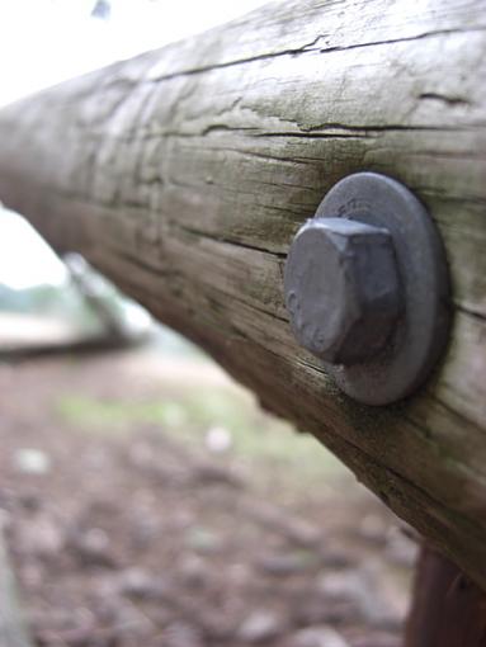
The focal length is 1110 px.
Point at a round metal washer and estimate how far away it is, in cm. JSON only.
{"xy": [415, 287], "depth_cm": 23.2}
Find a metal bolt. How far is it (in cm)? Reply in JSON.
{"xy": [343, 289], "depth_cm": 23.4}
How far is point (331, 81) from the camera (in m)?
0.271
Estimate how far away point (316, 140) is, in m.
0.273
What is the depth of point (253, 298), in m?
0.310
